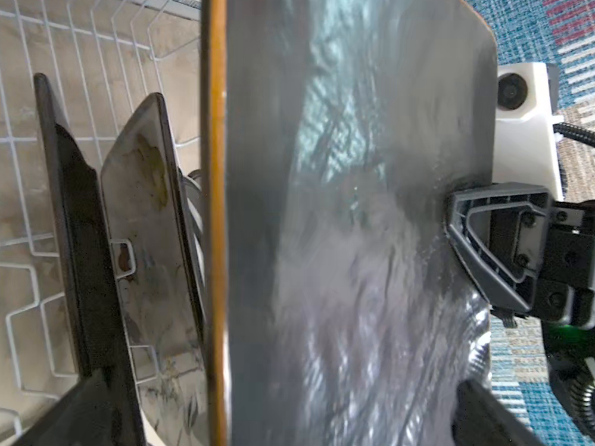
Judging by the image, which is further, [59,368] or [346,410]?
[59,368]

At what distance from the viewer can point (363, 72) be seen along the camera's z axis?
0.348 feet

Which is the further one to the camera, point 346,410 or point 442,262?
point 442,262

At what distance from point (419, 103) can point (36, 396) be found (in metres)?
0.36

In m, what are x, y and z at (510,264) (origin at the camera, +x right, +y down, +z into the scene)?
(0.117, 0.020, 0.230)

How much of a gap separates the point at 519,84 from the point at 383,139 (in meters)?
0.17

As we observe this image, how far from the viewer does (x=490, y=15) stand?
0.64m

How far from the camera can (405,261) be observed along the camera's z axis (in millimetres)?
159

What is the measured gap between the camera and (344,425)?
13.4 centimetres

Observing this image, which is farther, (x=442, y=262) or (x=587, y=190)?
(x=587, y=190)

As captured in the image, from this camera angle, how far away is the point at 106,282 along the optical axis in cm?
18.0

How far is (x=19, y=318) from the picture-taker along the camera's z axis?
1.079ft

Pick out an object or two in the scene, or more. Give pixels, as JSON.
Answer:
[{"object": "plate", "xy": [347, 200]}]

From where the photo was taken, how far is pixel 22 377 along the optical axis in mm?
325

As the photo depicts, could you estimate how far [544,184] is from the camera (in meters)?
0.25

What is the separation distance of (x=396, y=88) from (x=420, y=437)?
13.9 centimetres

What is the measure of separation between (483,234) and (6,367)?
0.36m

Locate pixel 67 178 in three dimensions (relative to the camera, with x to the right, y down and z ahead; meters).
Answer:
(-0.096, -0.018, 0.161)
